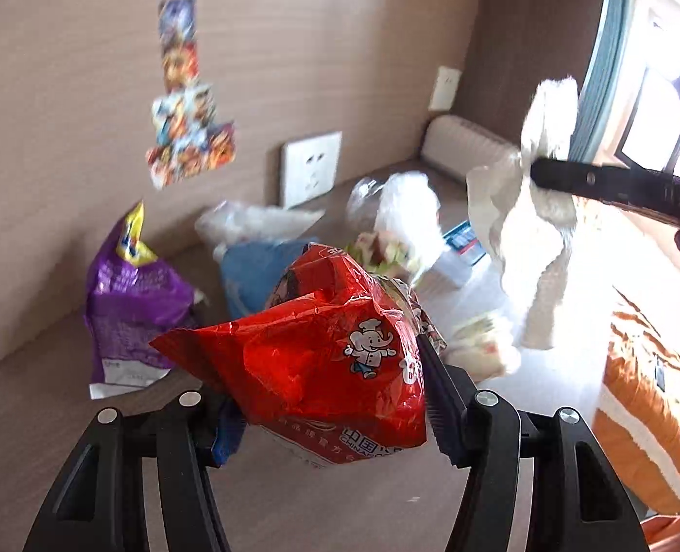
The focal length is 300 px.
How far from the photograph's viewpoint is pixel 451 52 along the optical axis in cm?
37.7

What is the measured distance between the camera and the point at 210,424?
67mm

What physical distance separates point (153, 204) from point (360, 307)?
234 mm

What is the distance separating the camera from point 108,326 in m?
0.162

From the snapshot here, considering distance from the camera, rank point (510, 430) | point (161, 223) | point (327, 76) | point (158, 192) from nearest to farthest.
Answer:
point (510, 430)
point (158, 192)
point (161, 223)
point (327, 76)

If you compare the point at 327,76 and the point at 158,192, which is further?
the point at 327,76

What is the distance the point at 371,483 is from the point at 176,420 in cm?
15.5

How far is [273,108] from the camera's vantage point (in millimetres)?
253

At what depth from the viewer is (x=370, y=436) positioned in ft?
0.256

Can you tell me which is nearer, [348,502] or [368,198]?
[348,502]

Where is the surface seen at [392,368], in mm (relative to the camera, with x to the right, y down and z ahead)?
(14, 25, 78)

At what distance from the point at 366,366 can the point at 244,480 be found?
148 millimetres

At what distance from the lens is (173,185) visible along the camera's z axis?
0.746 feet

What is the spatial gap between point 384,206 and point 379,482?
0.207 m

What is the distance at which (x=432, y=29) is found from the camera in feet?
1.028

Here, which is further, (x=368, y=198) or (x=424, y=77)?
(x=424, y=77)

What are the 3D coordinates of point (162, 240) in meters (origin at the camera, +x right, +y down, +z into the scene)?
(-0.172, -0.034, 0.252)

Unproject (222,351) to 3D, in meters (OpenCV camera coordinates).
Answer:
(-0.028, 0.018, 0.066)

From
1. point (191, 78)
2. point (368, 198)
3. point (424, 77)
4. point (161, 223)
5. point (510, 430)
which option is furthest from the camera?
point (424, 77)

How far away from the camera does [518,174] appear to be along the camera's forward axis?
0.455 ft

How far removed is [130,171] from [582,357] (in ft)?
1.601

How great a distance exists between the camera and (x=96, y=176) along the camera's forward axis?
16.5cm

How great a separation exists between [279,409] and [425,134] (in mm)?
534
